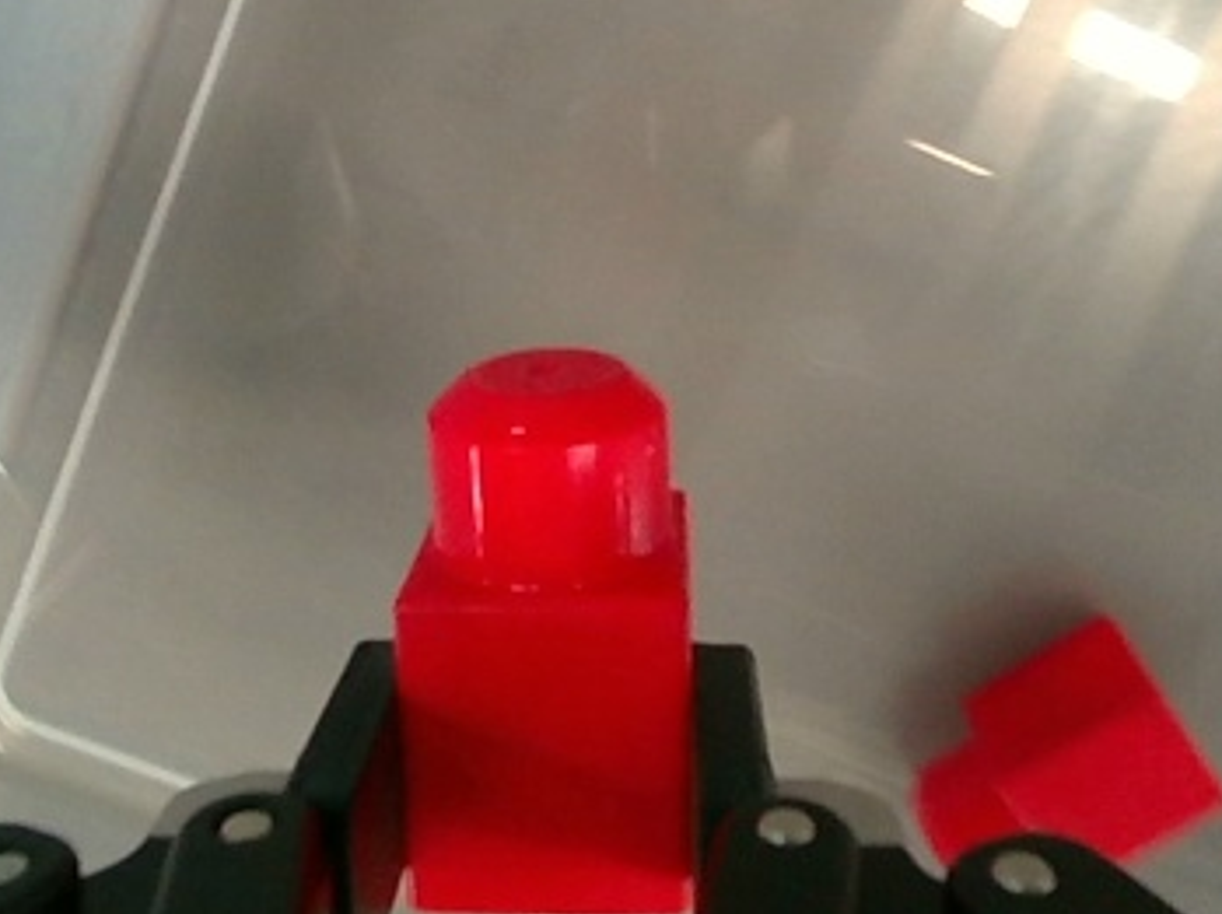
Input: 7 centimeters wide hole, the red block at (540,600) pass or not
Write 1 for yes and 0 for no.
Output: 1
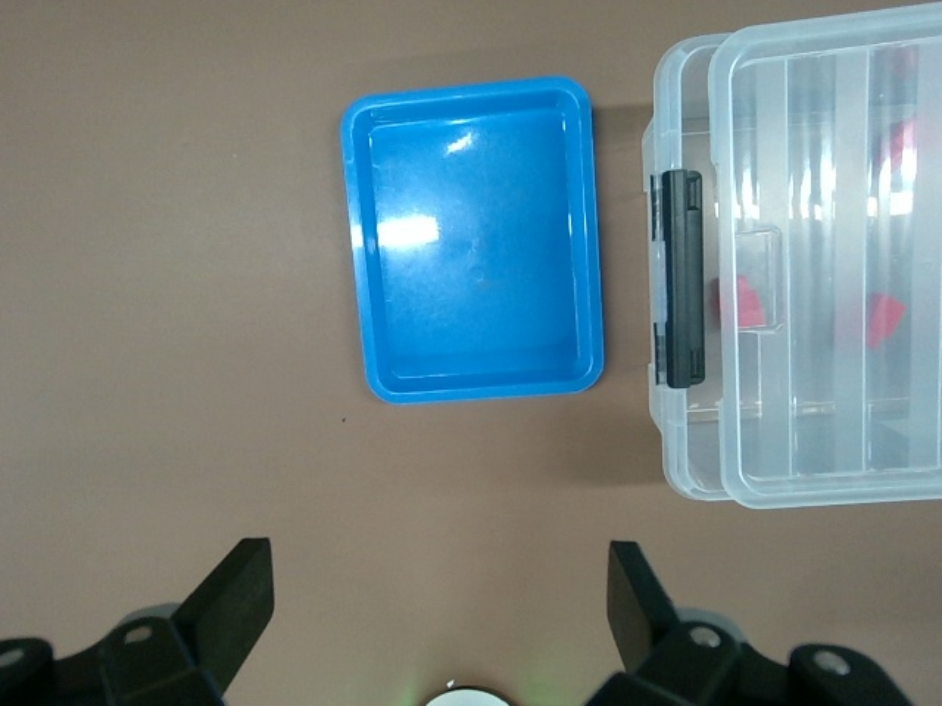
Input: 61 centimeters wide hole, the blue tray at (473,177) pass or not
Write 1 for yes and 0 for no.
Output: 1
